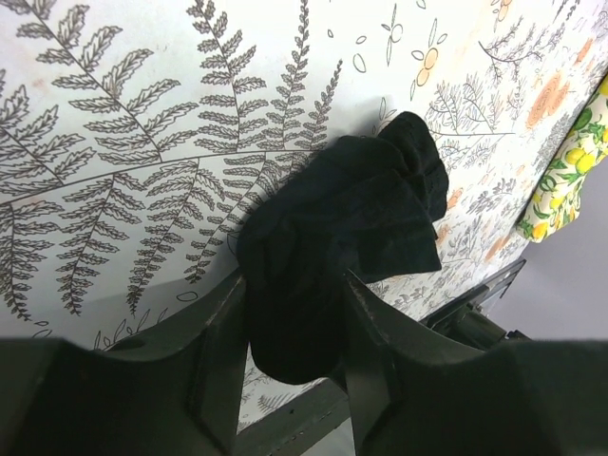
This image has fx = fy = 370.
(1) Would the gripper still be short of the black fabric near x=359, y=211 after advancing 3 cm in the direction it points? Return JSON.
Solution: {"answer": false}
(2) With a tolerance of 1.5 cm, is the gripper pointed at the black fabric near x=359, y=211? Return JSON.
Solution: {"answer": false}
